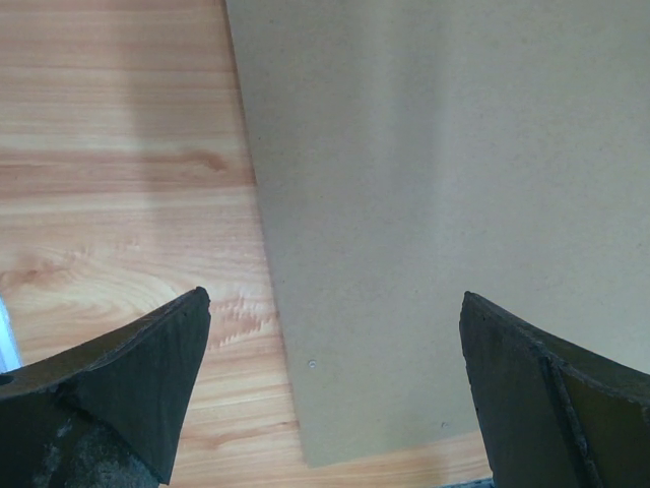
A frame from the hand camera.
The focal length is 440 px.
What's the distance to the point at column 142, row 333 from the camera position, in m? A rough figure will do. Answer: I'd say 0.10 m.
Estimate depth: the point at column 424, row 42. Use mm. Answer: About 212 mm from the camera.
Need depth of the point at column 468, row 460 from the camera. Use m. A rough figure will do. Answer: Around 0.33 m.
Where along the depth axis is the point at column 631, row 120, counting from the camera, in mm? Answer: It's 243 mm away.
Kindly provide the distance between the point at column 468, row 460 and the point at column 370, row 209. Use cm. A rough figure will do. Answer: roughly 22 cm
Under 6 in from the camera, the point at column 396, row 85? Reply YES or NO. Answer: NO.
